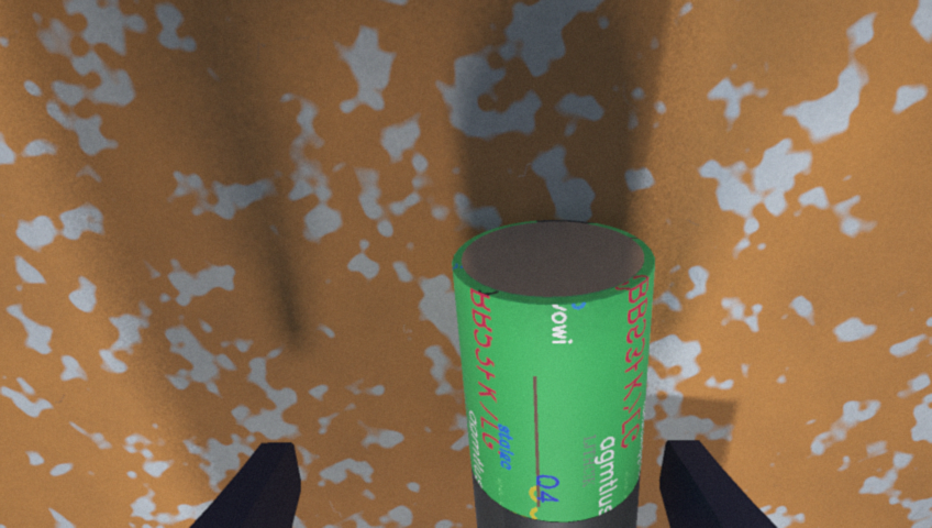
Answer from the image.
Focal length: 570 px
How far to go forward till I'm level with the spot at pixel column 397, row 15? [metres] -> ~0.018 metres.
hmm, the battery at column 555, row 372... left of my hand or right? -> Right.
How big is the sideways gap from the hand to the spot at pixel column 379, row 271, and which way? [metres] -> 0.020 metres left.
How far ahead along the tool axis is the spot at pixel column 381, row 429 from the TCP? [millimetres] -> ~17 millimetres.
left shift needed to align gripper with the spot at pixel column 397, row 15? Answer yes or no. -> Yes.
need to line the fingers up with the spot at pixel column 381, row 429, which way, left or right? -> Left.
